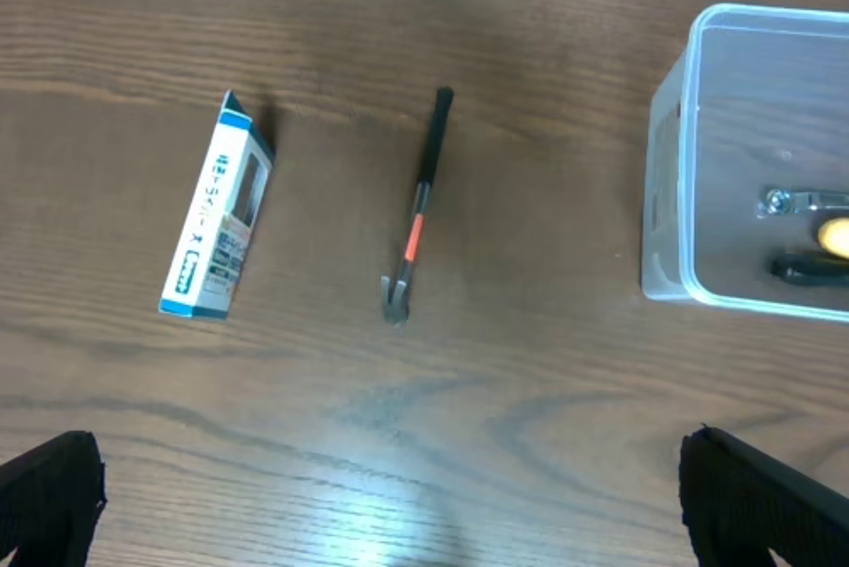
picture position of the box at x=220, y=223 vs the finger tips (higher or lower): Higher.
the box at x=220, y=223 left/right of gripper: Left.
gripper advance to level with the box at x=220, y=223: 252 mm.
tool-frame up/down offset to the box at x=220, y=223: 60 mm down.
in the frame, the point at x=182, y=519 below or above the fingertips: Below.
